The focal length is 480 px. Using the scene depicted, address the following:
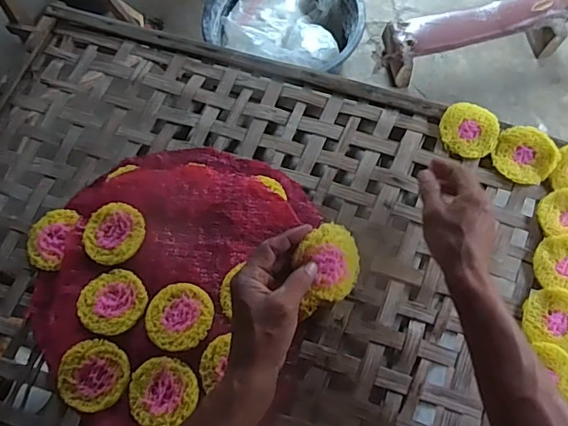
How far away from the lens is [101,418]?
0.543 meters

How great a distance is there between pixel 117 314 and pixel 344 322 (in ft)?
0.885

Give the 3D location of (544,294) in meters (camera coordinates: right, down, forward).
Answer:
(0.308, 0.096, 0.567)

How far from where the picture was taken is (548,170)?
2.024ft

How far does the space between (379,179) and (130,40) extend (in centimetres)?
41.4

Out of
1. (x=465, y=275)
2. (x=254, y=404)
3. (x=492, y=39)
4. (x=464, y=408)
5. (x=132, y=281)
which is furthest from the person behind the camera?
(x=492, y=39)

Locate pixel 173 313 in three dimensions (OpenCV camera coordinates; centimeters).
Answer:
(-13.0, 11.8, 56.6)

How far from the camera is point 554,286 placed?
1.860 ft

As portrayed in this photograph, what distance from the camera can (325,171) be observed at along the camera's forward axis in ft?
2.090

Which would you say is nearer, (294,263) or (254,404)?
(254,404)

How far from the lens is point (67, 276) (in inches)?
23.41

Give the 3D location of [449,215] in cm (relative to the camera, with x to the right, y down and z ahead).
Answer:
(16.7, 0.3, 48.6)

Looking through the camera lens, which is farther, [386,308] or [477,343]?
[386,308]

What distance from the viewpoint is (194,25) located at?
1782mm

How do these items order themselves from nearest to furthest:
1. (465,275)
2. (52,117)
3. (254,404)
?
(254,404)
(465,275)
(52,117)

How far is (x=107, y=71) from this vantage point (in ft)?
2.307

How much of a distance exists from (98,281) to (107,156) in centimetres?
17.7

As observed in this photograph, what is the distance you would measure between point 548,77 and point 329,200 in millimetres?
1423

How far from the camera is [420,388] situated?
534 mm

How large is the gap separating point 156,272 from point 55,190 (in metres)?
0.196

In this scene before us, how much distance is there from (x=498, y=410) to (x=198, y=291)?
34.0cm

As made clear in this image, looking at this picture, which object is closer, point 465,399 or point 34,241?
point 465,399

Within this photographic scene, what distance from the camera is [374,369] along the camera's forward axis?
54.3 centimetres
